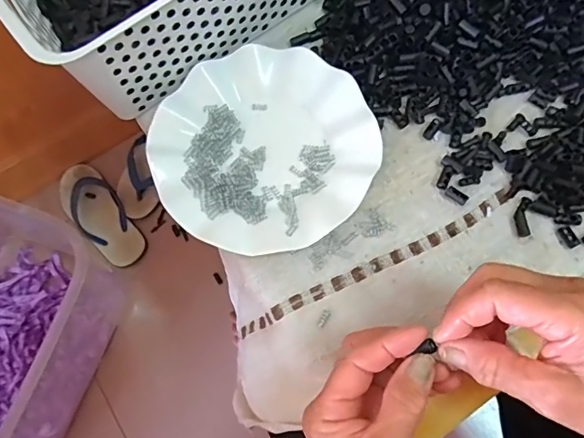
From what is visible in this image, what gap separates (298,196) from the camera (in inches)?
15.56

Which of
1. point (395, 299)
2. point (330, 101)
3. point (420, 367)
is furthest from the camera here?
point (330, 101)

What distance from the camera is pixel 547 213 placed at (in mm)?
380

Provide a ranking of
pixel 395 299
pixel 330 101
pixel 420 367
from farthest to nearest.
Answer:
pixel 330 101 → pixel 395 299 → pixel 420 367

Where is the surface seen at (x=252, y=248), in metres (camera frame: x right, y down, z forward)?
(-0.031, 0.023, 0.368)

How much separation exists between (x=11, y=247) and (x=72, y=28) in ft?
2.047

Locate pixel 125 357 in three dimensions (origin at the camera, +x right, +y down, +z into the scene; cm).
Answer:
(-29.6, 24.8, 84.7)

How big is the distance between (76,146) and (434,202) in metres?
0.748

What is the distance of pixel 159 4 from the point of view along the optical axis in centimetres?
33.8

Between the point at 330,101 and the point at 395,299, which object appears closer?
the point at 395,299

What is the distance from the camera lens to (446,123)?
40.8cm

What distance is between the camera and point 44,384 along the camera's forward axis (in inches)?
31.28

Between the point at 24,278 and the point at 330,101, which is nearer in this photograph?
the point at 330,101

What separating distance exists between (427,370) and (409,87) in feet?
0.804

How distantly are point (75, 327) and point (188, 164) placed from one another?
0.567 metres

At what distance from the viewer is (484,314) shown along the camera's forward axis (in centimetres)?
25.9

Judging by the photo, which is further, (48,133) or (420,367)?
(48,133)

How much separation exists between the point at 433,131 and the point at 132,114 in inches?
10.37

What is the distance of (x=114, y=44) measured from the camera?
337mm

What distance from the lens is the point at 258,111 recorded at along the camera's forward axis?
42.1 centimetres

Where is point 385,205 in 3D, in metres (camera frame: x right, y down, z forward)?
(0.077, -0.011, 0.393)

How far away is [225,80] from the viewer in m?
0.425

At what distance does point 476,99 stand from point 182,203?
0.870ft
